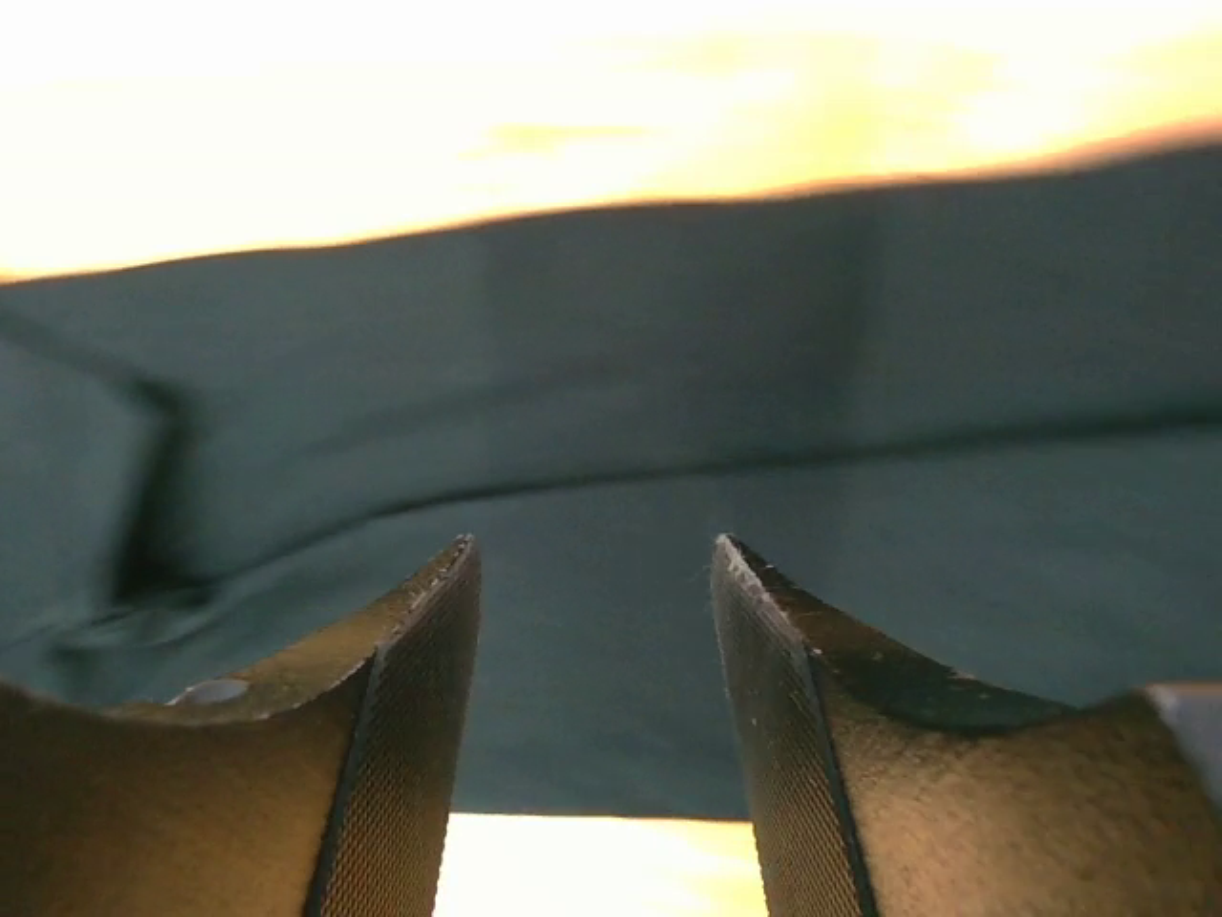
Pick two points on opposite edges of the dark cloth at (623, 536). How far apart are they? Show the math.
Real size ~ 20.0 cm
Endpoints: (589, 212), (653, 814)
Size in the image = sqrt((653 - 589)**2 + (814 - 212)**2) = 605 px
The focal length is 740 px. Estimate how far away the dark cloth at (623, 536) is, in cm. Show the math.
Depth = focal length * real size / size in the image = 740 * 20.0 / 605 = 24.5 cm
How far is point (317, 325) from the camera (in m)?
0.247
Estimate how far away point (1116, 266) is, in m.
0.186
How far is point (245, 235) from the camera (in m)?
0.247
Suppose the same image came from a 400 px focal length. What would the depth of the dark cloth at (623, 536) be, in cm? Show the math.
Depth = focal length * real size / size in the image = 400 * 20.0 / 605 = 13.2 cm
